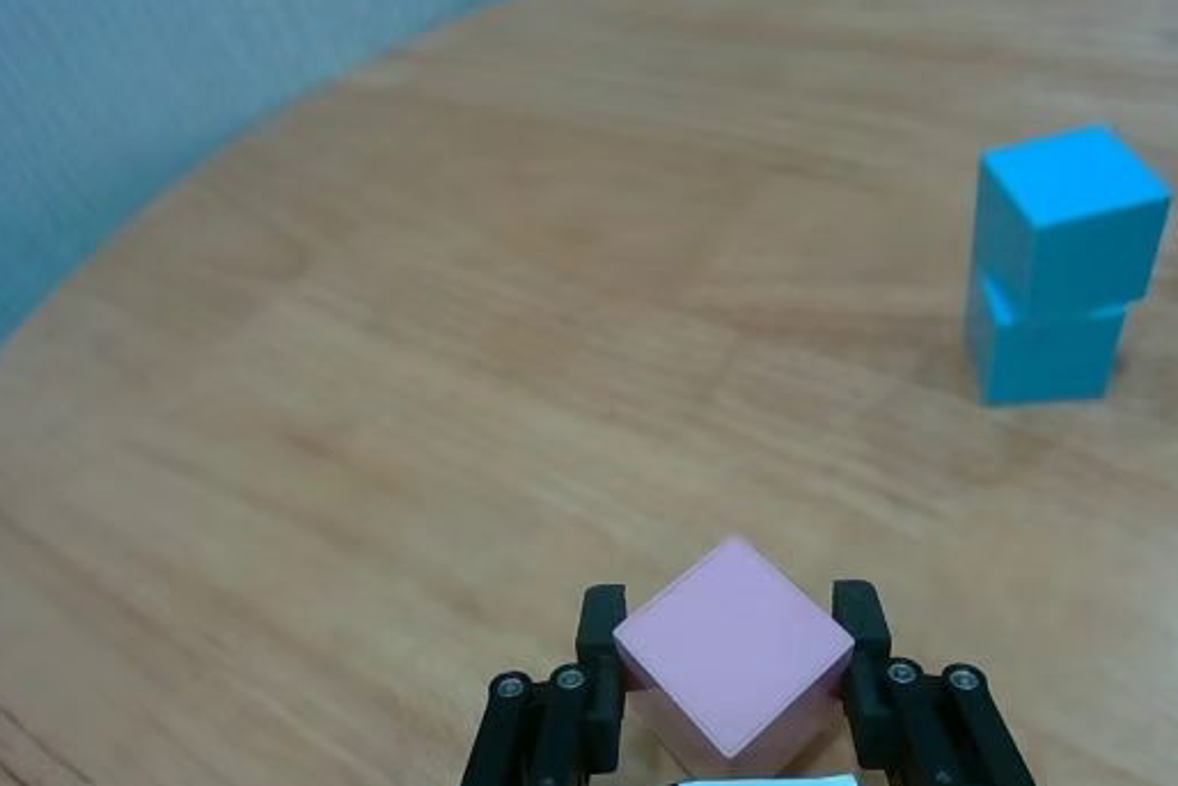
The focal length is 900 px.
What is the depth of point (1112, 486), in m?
0.210
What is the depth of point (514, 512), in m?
0.235
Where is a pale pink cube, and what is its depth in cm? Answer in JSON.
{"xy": [734, 654], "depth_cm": 15.4}
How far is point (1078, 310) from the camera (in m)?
0.207
